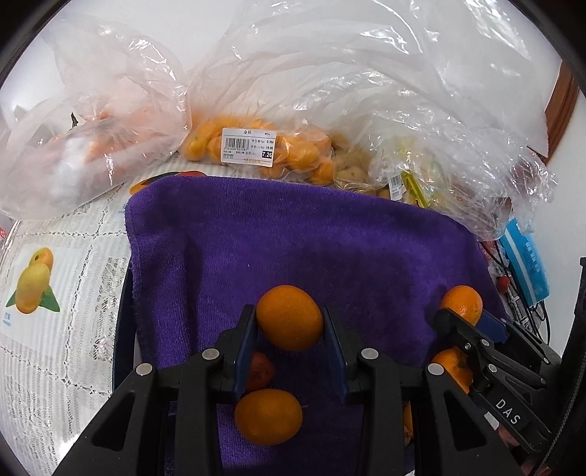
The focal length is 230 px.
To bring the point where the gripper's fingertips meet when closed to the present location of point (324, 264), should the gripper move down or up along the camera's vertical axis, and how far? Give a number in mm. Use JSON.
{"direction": "up", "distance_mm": 27}

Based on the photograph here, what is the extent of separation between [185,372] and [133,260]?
68 mm

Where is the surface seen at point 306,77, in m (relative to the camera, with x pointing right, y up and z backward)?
(0.013, 0.134, -0.132)

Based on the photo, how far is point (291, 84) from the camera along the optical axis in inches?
5.49

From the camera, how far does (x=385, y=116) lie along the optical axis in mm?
164

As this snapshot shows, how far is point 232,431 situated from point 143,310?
83mm

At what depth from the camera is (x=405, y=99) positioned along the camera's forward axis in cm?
14.3

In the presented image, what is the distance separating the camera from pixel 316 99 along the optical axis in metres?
0.153

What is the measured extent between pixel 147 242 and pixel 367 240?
0.578 ft

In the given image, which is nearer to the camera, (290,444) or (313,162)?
(290,444)

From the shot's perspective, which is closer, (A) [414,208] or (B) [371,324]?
(B) [371,324]

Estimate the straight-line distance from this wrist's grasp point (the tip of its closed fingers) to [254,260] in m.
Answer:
0.049

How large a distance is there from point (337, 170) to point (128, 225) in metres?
0.197

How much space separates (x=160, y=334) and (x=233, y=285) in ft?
0.190

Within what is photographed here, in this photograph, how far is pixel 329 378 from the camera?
12.4 cm

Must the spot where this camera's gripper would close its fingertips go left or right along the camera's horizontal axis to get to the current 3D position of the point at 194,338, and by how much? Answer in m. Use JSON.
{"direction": "left", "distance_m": 0.055}

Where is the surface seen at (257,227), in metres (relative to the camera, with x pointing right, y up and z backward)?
(-0.024, 0.020, -0.170)

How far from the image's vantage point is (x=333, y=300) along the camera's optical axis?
0.513 ft

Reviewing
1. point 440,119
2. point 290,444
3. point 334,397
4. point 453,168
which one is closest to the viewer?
point 290,444

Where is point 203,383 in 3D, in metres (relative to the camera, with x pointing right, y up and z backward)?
(-0.028, -0.042, -0.061)

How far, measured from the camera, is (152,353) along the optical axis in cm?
9.8

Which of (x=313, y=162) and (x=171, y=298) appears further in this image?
(x=313, y=162)

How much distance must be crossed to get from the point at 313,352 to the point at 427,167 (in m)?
0.205

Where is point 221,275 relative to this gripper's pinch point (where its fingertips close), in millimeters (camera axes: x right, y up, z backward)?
(-45, 20, -16)

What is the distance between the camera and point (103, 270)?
0.125 metres

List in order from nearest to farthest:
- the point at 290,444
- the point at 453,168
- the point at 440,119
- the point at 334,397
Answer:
the point at 290,444
the point at 334,397
the point at 440,119
the point at 453,168

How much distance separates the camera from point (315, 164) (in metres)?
0.214
